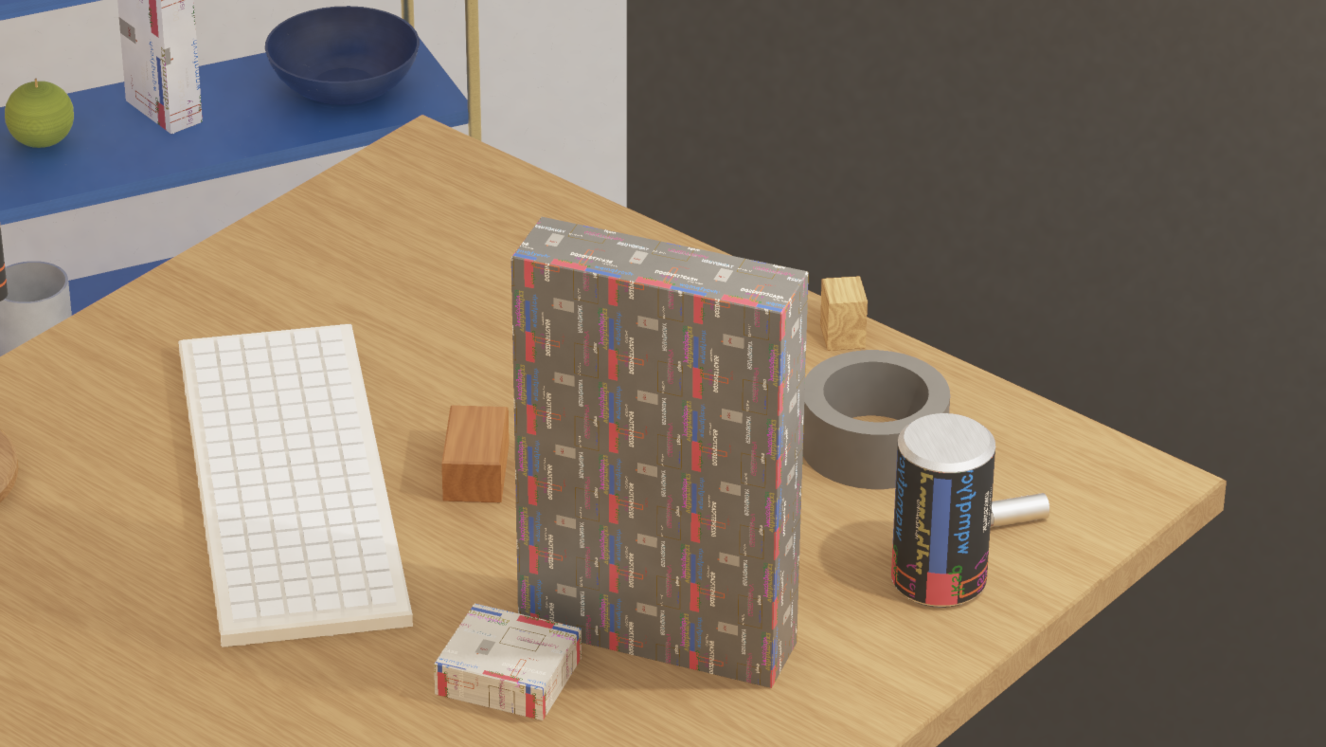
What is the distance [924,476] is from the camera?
2630mm

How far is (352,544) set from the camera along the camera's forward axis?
2720mm

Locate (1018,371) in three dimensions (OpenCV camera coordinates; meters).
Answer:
(0.299, -0.002, 3.301)

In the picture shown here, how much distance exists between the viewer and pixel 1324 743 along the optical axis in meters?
3.258

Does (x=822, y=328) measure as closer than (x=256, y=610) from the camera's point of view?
No

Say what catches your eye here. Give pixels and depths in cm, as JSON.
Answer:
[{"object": "box", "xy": [508, 662], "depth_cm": 259.8}]

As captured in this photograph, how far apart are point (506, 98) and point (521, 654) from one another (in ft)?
7.750

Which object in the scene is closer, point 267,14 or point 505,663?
point 505,663

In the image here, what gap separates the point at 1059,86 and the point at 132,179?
4.679ft

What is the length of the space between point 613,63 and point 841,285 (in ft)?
6.791

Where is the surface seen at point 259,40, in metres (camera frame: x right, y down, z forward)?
(-0.517, -0.426, 5.021)

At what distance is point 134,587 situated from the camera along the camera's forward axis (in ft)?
8.882

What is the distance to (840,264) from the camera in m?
3.387

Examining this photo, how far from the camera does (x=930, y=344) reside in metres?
3.357

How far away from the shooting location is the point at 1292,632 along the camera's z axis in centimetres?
322.6

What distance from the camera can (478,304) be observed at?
9.838 feet

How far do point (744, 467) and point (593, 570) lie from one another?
0.503 ft

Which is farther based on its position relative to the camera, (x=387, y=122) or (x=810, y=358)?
(x=387, y=122)
